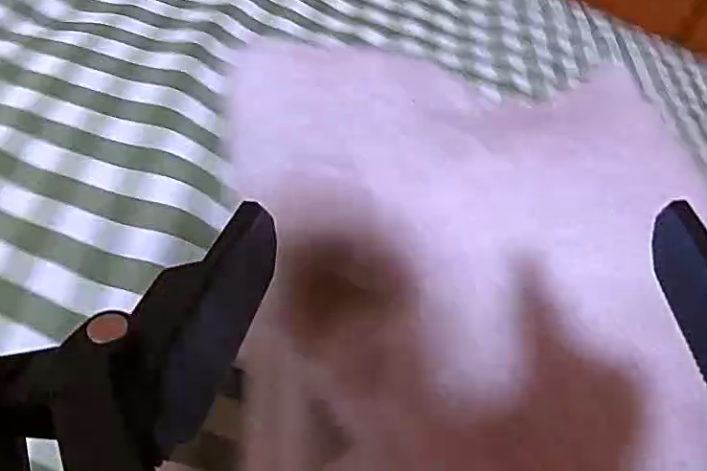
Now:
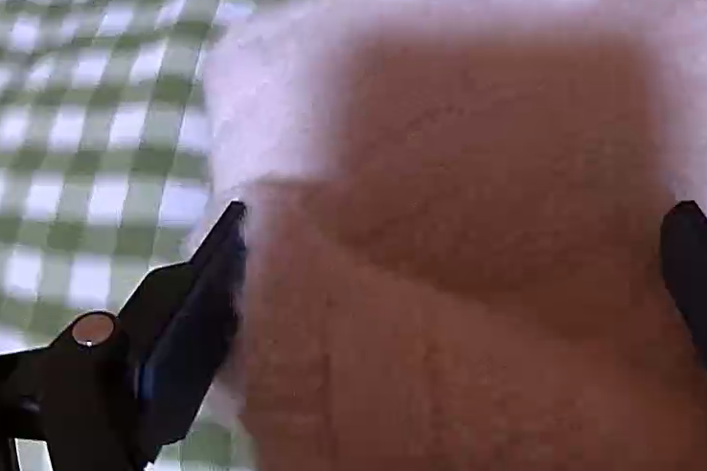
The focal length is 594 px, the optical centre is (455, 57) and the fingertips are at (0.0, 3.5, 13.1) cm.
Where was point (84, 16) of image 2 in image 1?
[106, 13]
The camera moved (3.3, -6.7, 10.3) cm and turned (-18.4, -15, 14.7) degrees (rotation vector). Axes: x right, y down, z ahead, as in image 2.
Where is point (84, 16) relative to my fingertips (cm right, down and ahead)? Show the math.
Match in image 1: (106, 13)
Lens distortion: noticeable, but triangulation still works here
Corrected for the turn = (106, 13) rotated by (18.4, 15, -14.7) degrees = (255, -104)
Shift in x = 255 - 84 = 171 px
Pixels from centre = 255 - 455 = -200 px
Depth = (focal length * move right - pixels from centre * move ahead) / shift = (594 * 3.3 - (-200) * 10.3) / 171 = (1960.2 - (-2060)) / 171 = 4020.2 / 171 = 23.5 cm
Right of the camera ≈ -17.2 cm
Down from the camera ≈ -1.9 cm
From the fingertips = (right, down, depth) - fingertips = (-17.2, -1.9, 23.5) - (0.0, 3.5, 13.1) = (-17.2, -5.4, 10.4) cm
Between the fingers? no
